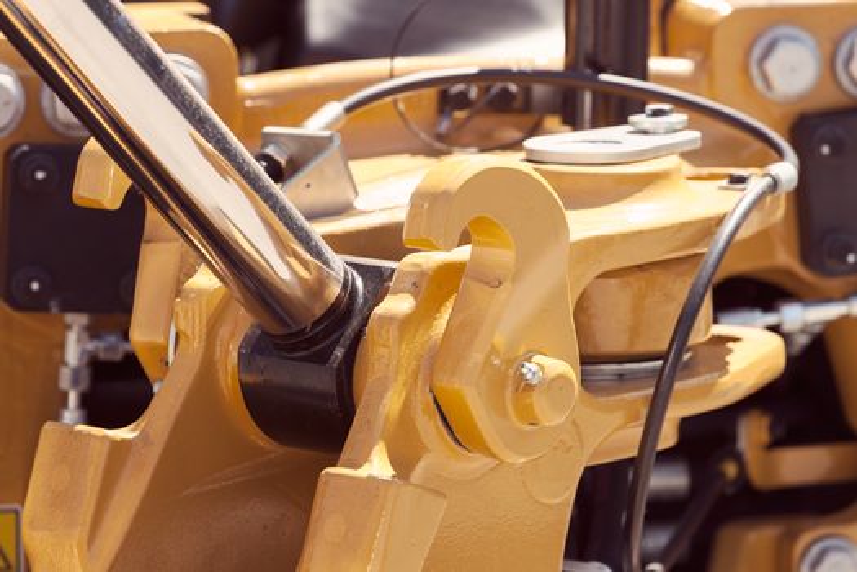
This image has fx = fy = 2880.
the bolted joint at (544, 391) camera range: 2.1 meters
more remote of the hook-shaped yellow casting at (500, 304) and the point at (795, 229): The point at (795, 229)
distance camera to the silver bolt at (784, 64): 2.8 meters
